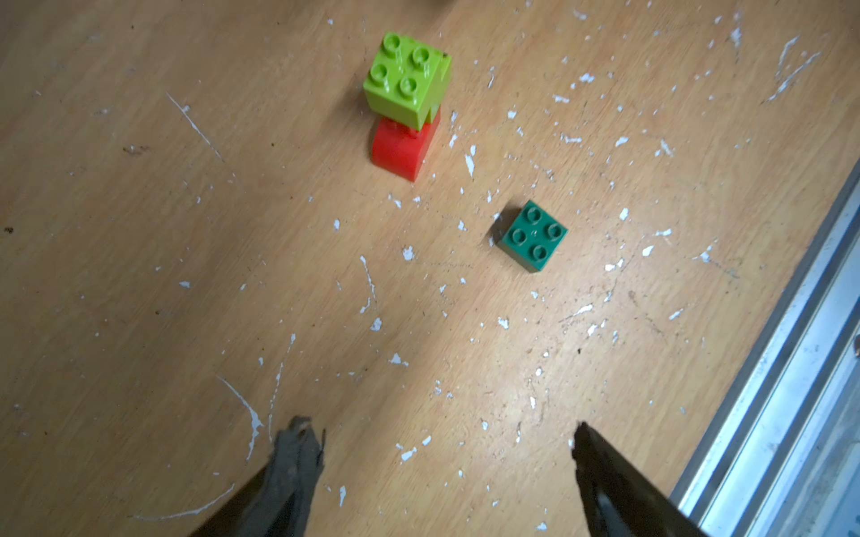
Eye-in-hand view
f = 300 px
The loose dark green brick has a width of 31 millimeters.
The direct distance between the loose dark green brick at pixel (532, 235) and the metal rail at pixel (790, 372) works out to 207 millimeters.
